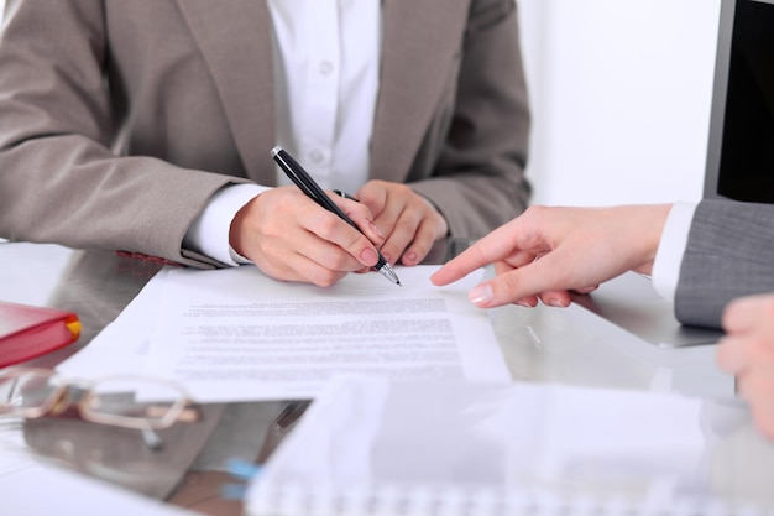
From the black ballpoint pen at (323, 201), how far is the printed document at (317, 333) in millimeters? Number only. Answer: 148
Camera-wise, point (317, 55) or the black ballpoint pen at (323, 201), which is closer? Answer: black ballpoint pen at (323, 201)
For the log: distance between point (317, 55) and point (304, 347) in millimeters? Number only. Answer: 464
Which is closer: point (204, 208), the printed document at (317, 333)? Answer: printed document at (317, 333)
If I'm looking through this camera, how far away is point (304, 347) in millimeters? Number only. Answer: 829
